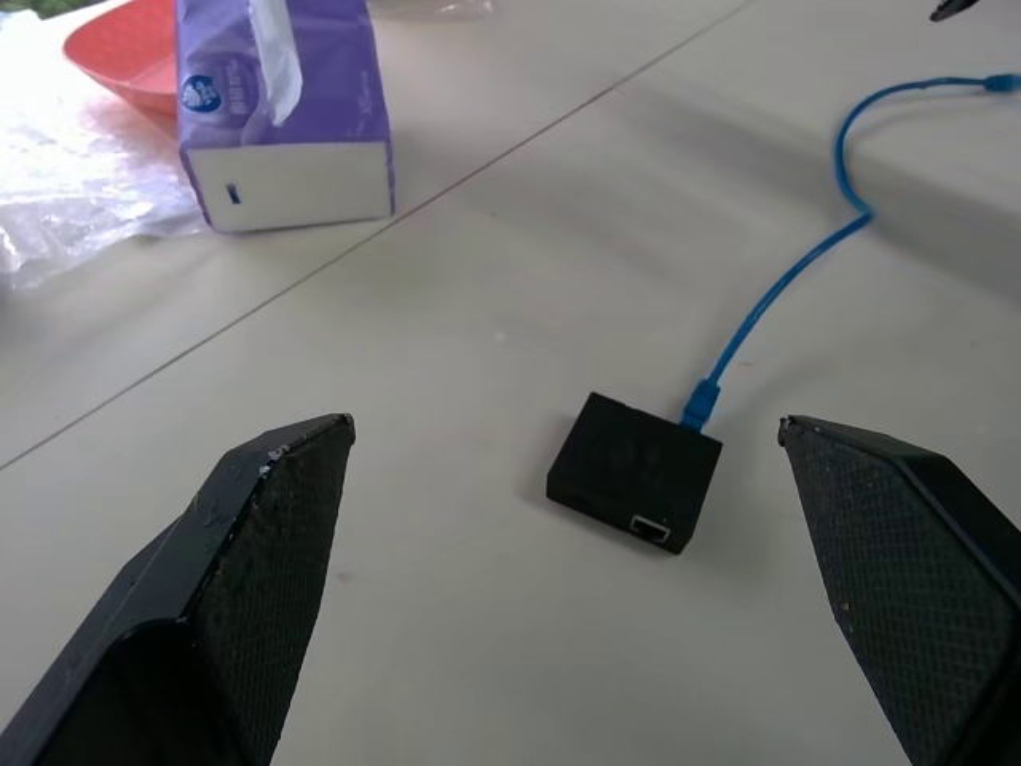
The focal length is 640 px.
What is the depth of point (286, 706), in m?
0.073
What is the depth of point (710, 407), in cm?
25.2
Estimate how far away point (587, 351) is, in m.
0.280
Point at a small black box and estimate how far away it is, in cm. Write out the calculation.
Position in the image: (632, 469)
Endpoints: (566, 440), (702, 500)
Apparent size = √((702 − 566)² + (500 − 440)²) = 149 px
True size ≈ 5.3 cm
Depth = focal length × true size ÷ apparent size = 640 × 5.3 ÷ 149 = 22.8 cm
